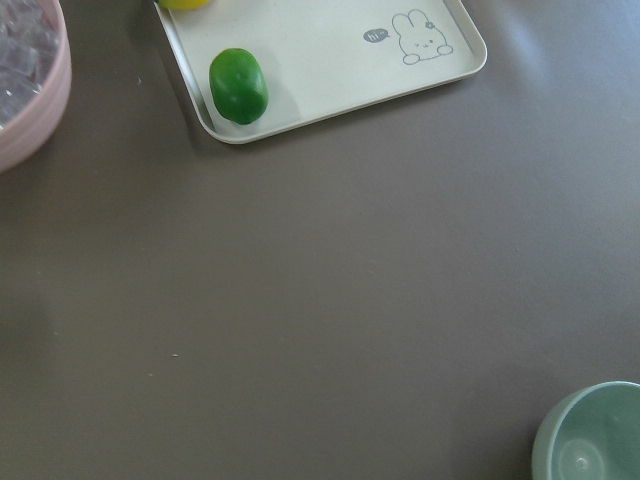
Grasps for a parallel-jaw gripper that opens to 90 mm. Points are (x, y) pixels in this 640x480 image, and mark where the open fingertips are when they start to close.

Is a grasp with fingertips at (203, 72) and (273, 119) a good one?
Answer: Yes

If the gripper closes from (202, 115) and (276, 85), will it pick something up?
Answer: Yes

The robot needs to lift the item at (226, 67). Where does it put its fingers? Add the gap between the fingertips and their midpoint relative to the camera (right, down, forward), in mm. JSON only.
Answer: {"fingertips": [[198, 94], [279, 96]], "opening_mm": 71, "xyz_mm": [-72, -130, 414]}

